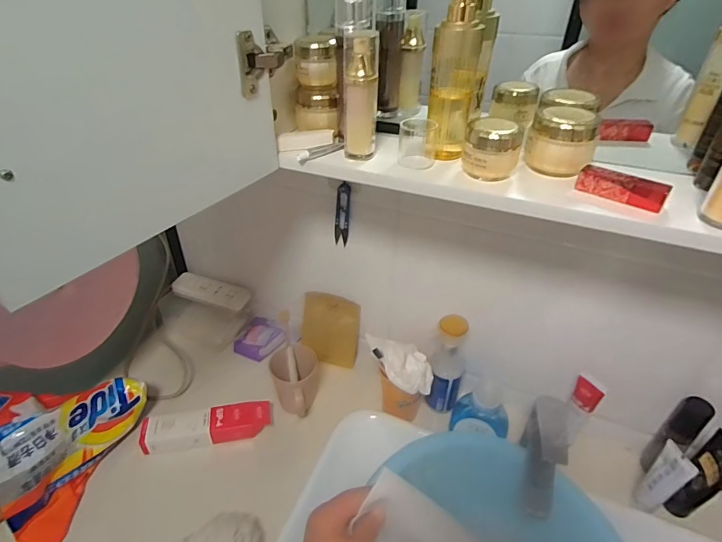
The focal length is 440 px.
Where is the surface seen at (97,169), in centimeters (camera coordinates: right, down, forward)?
(-21.9, -8.4, 34.7)

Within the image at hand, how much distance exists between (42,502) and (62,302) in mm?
291

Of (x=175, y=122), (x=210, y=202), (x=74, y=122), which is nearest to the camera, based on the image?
(x=74, y=122)

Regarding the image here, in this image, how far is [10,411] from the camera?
607 millimetres

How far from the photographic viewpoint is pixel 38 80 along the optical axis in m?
0.290

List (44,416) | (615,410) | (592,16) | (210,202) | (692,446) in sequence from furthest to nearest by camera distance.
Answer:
(592,16), (615,410), (692,446), (44,416), (210,202)

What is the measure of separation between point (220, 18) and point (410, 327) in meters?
0.566

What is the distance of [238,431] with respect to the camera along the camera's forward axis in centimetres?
74.9

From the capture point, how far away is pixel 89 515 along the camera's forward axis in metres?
0.658

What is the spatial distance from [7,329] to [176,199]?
1.010ft

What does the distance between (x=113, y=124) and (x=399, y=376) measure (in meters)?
0.520

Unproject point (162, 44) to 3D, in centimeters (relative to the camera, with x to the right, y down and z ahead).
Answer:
(-17.5, -19.8, 36.7)

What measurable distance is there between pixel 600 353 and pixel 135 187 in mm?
710

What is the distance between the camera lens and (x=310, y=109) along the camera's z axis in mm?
542

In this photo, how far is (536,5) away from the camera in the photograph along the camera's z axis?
1.829m

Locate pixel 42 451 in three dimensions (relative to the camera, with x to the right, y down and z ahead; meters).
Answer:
(-0.460, 0.259, 0.611)

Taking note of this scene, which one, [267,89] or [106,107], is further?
[267,89]

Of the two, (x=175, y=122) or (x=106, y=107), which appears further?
(x=175, y=122)

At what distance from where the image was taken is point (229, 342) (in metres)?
0.896

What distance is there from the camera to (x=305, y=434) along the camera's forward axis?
764 millimetres

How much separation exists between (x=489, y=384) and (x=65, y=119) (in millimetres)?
689

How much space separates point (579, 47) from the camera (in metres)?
1.023

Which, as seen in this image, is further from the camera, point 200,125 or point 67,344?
point 67,344
